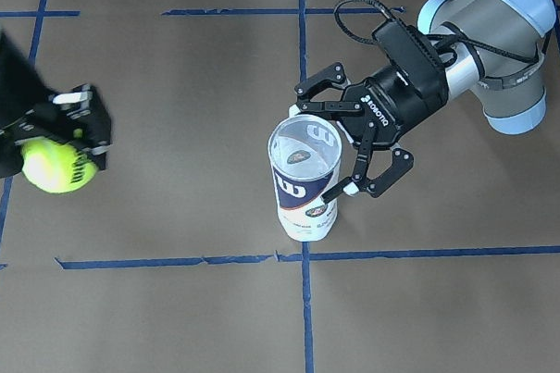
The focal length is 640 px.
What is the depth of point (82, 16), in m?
0.970
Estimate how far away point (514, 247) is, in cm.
85.1
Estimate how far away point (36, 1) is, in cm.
98.0
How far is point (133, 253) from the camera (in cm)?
82.9
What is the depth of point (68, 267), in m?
0.815
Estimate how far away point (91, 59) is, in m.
0.938
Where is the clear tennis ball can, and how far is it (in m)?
(305, 150), 0.747 m
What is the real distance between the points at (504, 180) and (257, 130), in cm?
35.4
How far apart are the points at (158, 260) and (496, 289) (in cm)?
43.9
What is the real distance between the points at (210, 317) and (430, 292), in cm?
28.1
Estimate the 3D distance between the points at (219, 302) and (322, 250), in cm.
14.6
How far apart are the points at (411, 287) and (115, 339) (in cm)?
37.3
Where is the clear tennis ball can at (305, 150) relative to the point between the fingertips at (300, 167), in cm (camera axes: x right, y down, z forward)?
0.2, -2.1, 5.6
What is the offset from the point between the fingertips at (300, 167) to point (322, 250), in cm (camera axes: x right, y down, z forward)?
1.8, 10.6, 14.8
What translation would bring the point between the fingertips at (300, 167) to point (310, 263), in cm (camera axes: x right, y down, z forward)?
0.2, 12.2, 14.1
